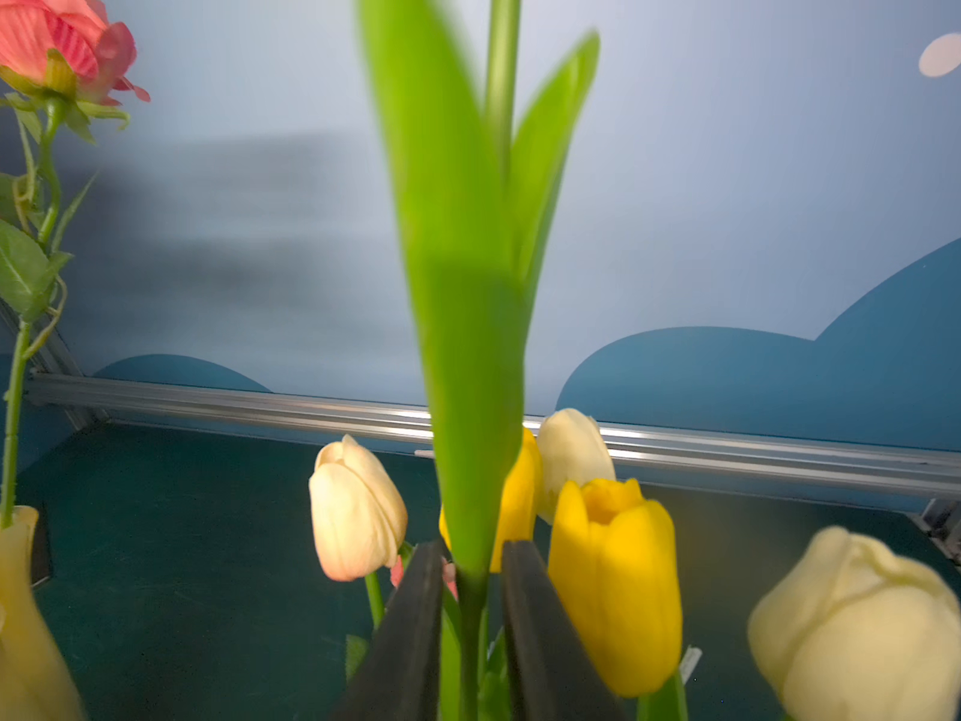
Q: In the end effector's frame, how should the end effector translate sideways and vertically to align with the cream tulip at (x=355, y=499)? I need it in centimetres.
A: You'd move 3.9 centimetres left and 2.5 centimetres down.
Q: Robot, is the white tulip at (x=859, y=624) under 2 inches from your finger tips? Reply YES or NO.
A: NO.
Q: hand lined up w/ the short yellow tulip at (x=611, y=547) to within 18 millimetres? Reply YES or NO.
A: NO.
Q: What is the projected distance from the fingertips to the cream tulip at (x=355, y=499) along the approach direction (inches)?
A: It's 1.7 inches.
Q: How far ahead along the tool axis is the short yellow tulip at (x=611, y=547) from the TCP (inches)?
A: Approx. 0.2 inches.
